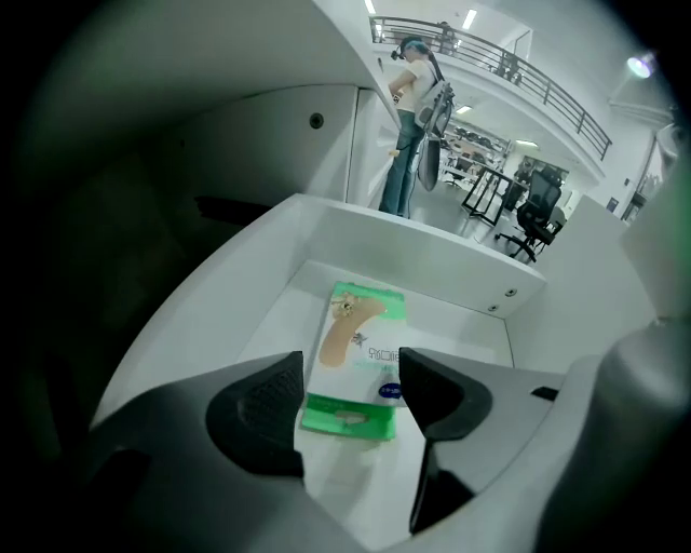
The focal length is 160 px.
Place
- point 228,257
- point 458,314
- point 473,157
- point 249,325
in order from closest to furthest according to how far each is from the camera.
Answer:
1. point 228,257
2. point 249,325
3. point 458,314
4. point 473,157

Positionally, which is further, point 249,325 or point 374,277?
point 374,277

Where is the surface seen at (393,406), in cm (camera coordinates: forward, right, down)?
(9.2, 3.2, 9.0)

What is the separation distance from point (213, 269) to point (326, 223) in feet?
0.36

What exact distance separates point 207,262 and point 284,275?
8.2cm

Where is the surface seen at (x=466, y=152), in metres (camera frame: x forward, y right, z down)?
(2.715, 2.768, -2.808)

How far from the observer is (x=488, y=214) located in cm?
210.8

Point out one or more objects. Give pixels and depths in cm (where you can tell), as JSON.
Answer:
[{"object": "person", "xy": [411, 119]}, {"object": "open white drawer", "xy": [432, 257], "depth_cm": 14.7}]

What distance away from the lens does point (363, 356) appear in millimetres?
114

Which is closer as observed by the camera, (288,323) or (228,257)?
(228,257)

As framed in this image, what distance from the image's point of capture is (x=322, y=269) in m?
0.19

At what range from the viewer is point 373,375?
0.346ft

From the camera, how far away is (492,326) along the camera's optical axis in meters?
0.16

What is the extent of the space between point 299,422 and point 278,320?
89 mm

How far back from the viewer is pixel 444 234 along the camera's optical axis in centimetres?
13.4

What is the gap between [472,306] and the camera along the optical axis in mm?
170

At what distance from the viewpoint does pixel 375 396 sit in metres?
0.10

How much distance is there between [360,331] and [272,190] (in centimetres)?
18.9
